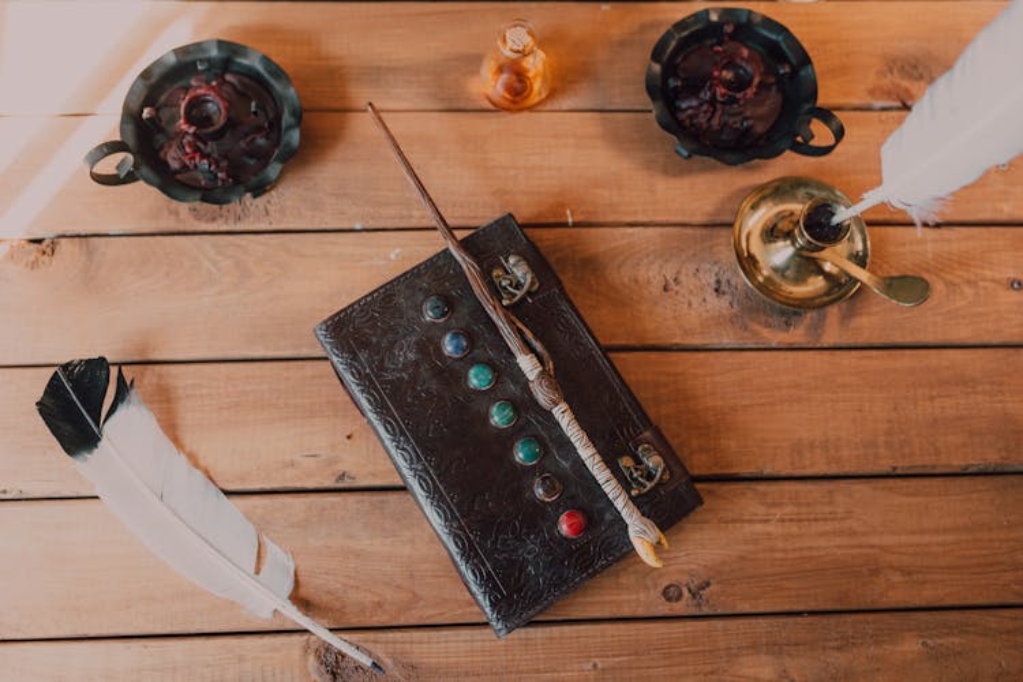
[request] distance from camera to the wooden wand seen at (x=534, y=368)? Use a full sentence.
[reply] Looking through the camera, the wooden wand seen at (x=534, y=368) is about 74.3 centimetres away.
[request] How much distance lies between the leather spell book seen at (x=501, y=424) and the wooden wand seen at (x=534, y=368), point to point? Use a full sentence.
[reply] The distance separating the leather spell book seen at (x=501, y=424) and the wooden wand seen at (x=534, y=368) is roughly 4.6 centimetres.
[request] how far between the brass candle holder seen at (x=809, y=248) and the small glass bottle seen at (x=516, y=68)
Use a full sentence.
[reply] The distance of the brass candle holder seen at (x=809, y=248) from the small glass bottle seen at (x=516, y=68) is about 24.5 centimetres.
[request] Pixel (x=484, y=172) and pixel (x=559, y=92): distance? Tell me briefly.
[reply] distance from pixel (x=484, y=172) to pixel (x=559, y=92) is roughly 8.6 centimetres
